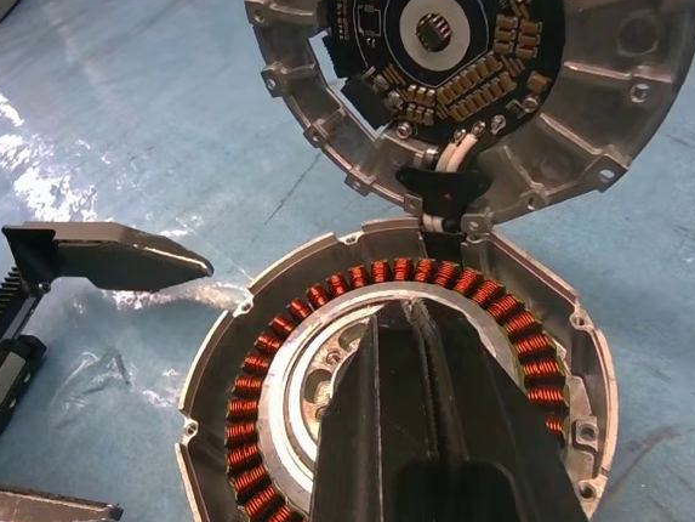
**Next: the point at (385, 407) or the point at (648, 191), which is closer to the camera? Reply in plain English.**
The closer one is the point at (385, 407).

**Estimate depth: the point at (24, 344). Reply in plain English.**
It's roughly 18.7 cm from the lens.

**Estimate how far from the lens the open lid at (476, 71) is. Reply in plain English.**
Depth: 10.1 cm.

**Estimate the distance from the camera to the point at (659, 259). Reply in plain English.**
The depth is 15.1 cm.

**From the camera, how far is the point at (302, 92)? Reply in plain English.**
12.9 cm, roughly.

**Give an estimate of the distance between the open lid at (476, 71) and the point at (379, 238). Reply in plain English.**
5.5 cm or so.

